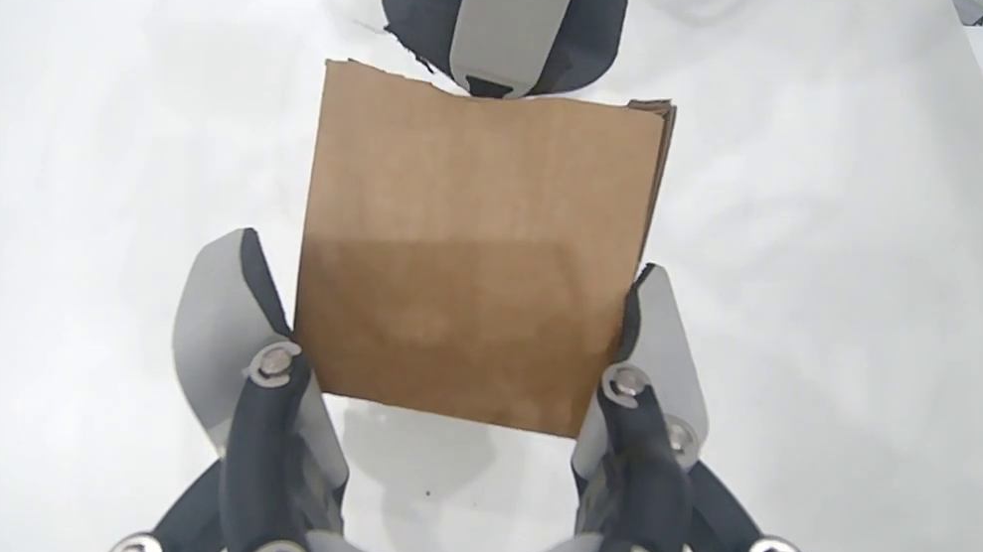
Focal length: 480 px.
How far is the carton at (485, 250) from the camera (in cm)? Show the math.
True size ≈ 7.7 cm
Edges: (304, 225), (635, 272)
Size in pixels = √((635 − 304)² + (272 − 225)²) = 334 px
Depth = focal length × true size / size in pixels = 480 × 7.7 / 334 = 11.1 cm
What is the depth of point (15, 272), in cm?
20.2
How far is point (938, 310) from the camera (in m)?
0.197
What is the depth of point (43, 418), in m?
0.188
